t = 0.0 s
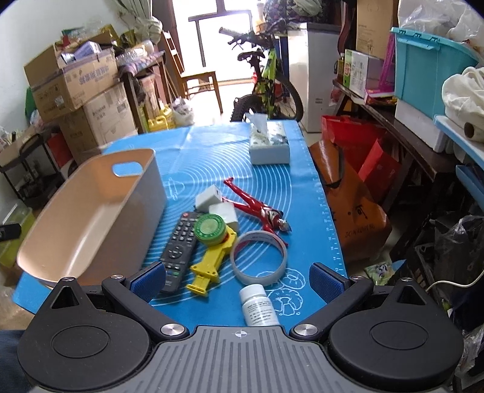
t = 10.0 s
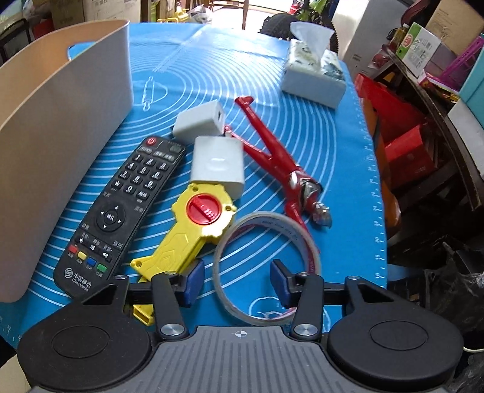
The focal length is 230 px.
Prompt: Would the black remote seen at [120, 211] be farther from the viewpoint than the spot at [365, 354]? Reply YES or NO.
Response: YES

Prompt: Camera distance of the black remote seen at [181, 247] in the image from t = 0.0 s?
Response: About 33.7 cm

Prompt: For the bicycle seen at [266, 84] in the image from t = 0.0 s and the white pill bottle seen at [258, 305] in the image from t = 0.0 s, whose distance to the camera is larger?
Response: The bicycle

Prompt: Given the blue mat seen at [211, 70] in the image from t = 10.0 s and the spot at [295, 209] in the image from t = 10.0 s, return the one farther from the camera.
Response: The blue mat seen at [211, 70] in the image from t = 10.0 s

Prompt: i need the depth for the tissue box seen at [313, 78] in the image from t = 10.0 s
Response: About 25.6 cm

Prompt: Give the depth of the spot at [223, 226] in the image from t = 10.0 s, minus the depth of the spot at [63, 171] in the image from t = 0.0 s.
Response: -81.9 cm

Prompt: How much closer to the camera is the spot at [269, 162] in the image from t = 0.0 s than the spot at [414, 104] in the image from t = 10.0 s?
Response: 24.5 cm

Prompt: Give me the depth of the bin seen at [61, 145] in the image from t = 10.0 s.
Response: About 12.9 cm

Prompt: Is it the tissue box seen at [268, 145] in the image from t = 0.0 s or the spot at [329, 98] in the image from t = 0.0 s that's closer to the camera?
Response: The tissue box seen at [268, 145] in the image from t = 0.0 s

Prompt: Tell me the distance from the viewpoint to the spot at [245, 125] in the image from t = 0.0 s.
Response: About 67.1 cm

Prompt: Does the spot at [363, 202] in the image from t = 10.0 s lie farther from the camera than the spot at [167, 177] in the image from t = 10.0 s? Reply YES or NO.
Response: YES

